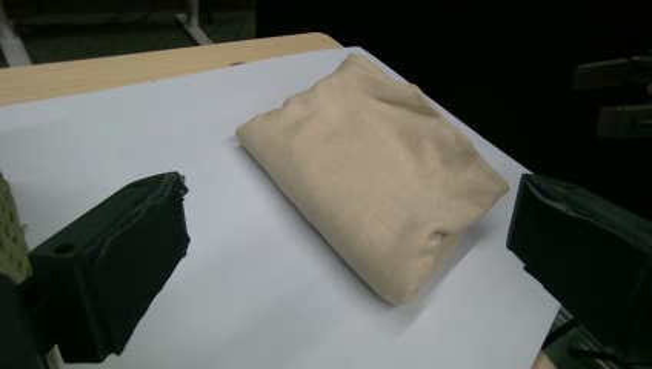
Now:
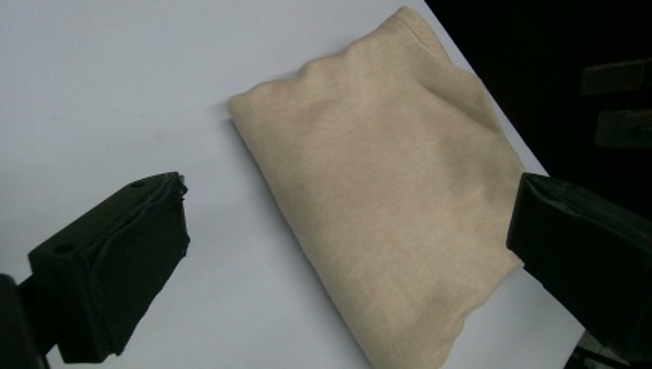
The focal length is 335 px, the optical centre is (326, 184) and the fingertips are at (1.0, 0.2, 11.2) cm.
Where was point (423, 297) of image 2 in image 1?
[400, 226]
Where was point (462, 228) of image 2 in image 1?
[430, 188]
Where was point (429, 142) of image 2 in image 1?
[389, 134]
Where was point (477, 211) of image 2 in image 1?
[439, 175]
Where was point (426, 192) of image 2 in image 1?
[393, 165]
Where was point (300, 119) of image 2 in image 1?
[288, 129]
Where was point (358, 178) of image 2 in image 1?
[336, 158]
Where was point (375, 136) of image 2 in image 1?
[345, 133]
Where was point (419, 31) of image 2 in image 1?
[363, 65]
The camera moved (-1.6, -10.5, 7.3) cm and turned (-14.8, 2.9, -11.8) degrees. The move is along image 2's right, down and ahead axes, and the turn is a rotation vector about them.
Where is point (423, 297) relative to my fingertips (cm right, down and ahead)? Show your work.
Match in image 1: (400, 226)
Lens distortion: small
Without the rotation = (400, 226) rotated by (14.8, -2.9, 11.8) degrees = (381, 152)
Shift in y = 152 - 297 = -145 px
Pixels from centre = 152 - 184 = -32 px
Depth = (focal length · move down - pixels from centre · move ahead) / shift = (335 · (-10.5) - (-32) · 7.3) / (-145) = (-3517.5 - (-233.6)) / (-145) = -3283.9 / (-145) = 22.6 cm
Right of the camera = (x - centre x) · depth / focal length = (423 - 326) · 22.6 / 335 = 6.5 cm
Down from the camera = (y - centre y) · depth / focal length = (297 - 184) · 22.6 / 335 = 7.6 cm
From the fingertips = (right, down, depth) - fingertips = (6.5, 7.6, 22.6) - (1.0, 0.2, 11.2) = (5.5, 7.4, 11.4) cm
Would the fingertips close on that exact spot? no
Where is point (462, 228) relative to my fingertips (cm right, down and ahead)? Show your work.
Match in image 1: (430, 188)
Lens distortion: small
Without the rotation = (430, 188) rotated by (14.8, -2.9, 11.8) degrees = (420, 121)
Shift in y = 121 - 228 = -107 px
Pixels from centre = 121 - 184 = -63 px
Depth = (focal length · move down - pixels from centre · move ahead) / shift = (335 · (-10.5) - (-63) · 7.3) / (-107) = (-3517.5 - (-459.9)) / (-107) = -3057.6 / (-107) = 28.6 cm
Right of the camera = (x - centre x) · depth / focal length = (462 - 326) · 28.6 / 335 = 11.6 cm
Down from the camera = (y - centre y) · depth / focal length = (228 - 184) · 28.6 / 335 = 3.8 cm
From the fingertips = (right, down, depth) - fingertips = (11.6, 3.8, 28.6) - (1.0, 0.2, 11.2) = (10.6, 3.6, 17.4) cm
Would the fingertips close on that exact spot? no
